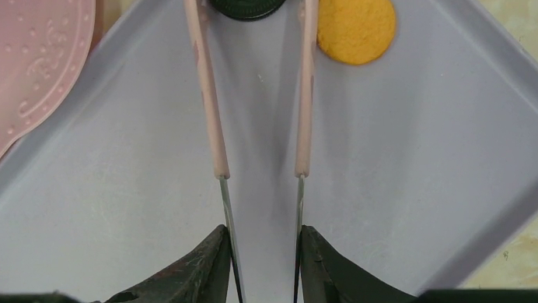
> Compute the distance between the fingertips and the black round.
11.0 centimeters
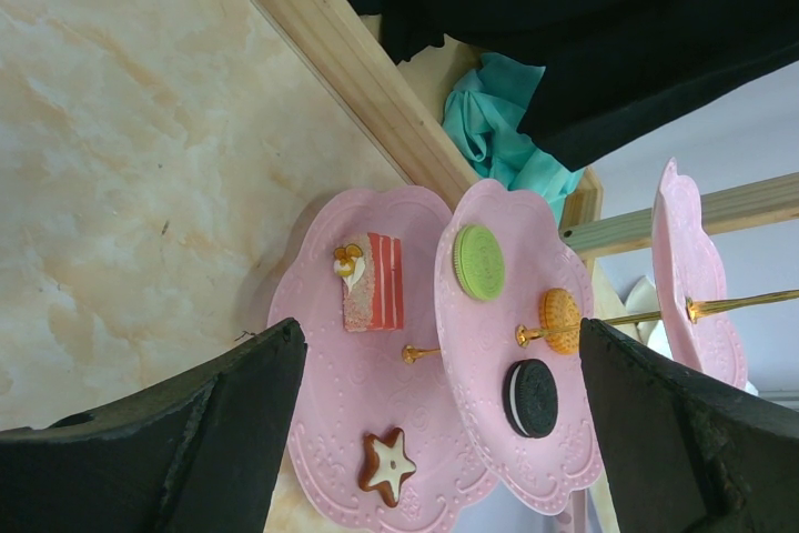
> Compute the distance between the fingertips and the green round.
13.2 centimeters
